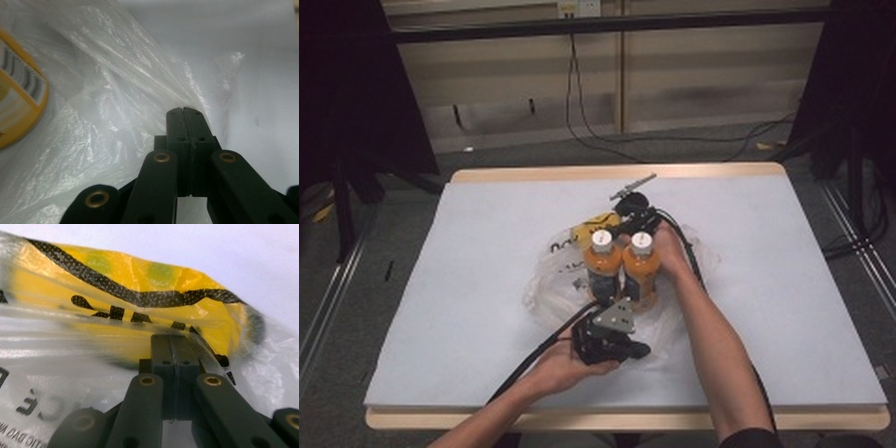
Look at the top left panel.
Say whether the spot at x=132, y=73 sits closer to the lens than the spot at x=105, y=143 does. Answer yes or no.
no
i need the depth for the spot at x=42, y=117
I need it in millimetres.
117
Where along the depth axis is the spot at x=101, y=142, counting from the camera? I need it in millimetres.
96
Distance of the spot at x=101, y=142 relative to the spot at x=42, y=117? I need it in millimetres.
44
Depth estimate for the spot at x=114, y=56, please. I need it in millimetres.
126
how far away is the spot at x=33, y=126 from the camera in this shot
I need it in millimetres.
114
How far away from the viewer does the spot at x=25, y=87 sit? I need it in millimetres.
102
